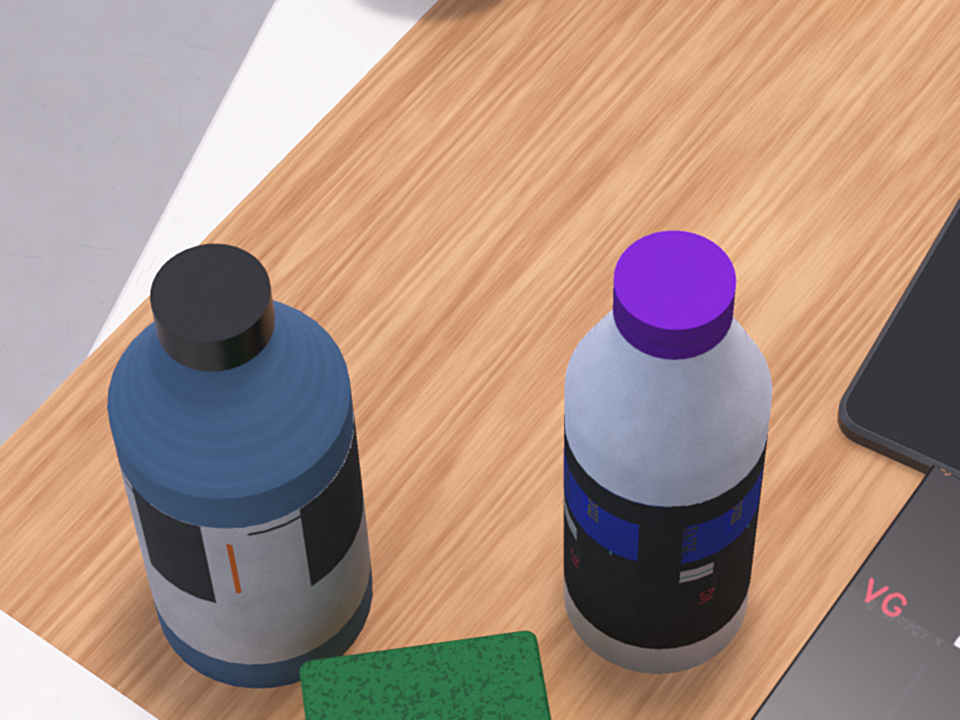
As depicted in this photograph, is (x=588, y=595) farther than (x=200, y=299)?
Yes

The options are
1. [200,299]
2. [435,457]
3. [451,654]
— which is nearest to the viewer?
[200,299]

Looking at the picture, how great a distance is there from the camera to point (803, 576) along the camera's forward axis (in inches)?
31.13

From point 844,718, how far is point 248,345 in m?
0.185

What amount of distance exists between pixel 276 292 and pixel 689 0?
0.593 ft

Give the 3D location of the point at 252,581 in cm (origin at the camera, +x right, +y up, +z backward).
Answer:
(-6.1, -5.9, -72.3)

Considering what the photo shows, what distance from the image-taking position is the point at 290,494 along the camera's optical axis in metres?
0.695

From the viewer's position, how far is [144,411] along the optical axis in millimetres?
688

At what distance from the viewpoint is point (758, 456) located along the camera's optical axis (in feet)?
2.306

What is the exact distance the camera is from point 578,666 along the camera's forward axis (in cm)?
77.6

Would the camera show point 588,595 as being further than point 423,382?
No

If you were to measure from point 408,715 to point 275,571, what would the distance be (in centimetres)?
5.5

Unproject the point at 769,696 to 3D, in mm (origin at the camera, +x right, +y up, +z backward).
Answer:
(61, -71, -569)

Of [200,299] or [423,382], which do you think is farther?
[423,382]

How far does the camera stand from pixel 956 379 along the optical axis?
81.8 cm

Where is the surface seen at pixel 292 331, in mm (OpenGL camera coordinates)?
(-48, 7, -691)

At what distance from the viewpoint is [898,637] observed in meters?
0.576

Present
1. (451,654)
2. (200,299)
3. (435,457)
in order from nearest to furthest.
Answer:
(200,299) → (451,654) → (435,457)

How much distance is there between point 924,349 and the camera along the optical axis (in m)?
0.825

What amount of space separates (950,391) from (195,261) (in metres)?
0.259

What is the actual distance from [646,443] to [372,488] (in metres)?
0.151

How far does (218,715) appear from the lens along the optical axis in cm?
77.0

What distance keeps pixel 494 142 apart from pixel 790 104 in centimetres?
9.9
